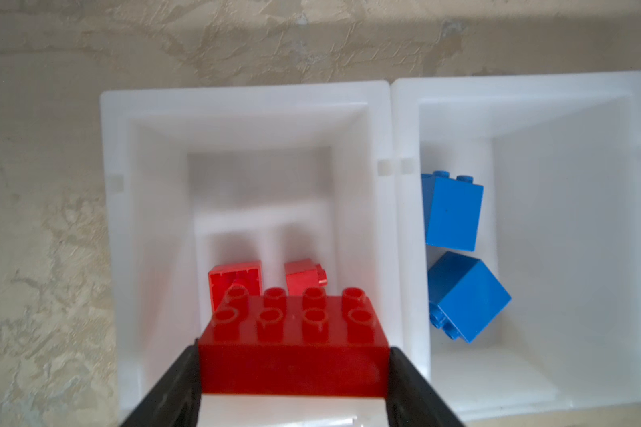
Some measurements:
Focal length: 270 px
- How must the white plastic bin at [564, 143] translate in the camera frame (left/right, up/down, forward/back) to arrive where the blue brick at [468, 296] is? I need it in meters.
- Left 0.045 m, down 0.084 m and forward 0.014 m
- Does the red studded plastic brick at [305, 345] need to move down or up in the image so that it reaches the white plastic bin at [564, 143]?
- Up
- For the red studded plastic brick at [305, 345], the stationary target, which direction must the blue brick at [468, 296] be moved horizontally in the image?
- Left
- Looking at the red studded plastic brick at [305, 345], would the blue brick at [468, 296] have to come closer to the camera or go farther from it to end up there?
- Closer
